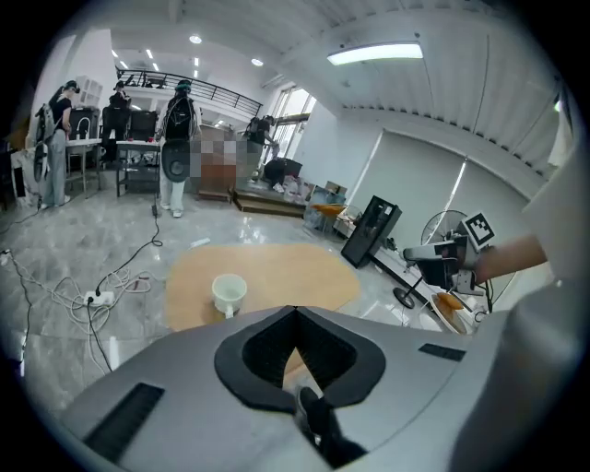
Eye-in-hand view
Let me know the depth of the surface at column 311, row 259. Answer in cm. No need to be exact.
90 centimetres from the camera.

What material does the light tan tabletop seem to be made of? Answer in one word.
Wood

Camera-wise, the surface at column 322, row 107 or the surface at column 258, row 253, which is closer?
Closer: the surface at column 258, row 253

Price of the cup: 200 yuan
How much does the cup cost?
200 yuan

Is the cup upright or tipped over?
The cup is upright.

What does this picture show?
A fisheye view from a gripper shows a cup on a light tan table in a large indoor workspace, with several people standing in the background.

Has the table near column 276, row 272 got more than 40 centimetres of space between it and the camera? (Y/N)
Y.

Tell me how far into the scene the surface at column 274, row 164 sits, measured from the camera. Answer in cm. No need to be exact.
The depth is 320 centimetres.

